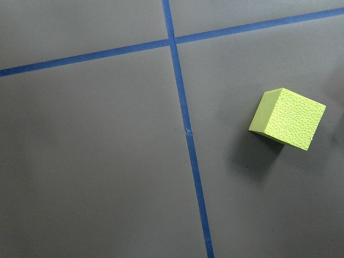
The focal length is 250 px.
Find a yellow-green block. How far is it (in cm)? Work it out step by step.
Location: (287, 118)
Edges: (258, 105), (316, 130)
Size in pixels = √((316 - 258)² + (130 - 105)²) = 63 px
Physical size ≈ 8.3 cm
Distance = focal length · physical size / size in pixels = 250 · 8.3 / 63 = 32.9 cm
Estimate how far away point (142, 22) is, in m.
0.362
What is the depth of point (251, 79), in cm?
36.7
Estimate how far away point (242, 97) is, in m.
0.368
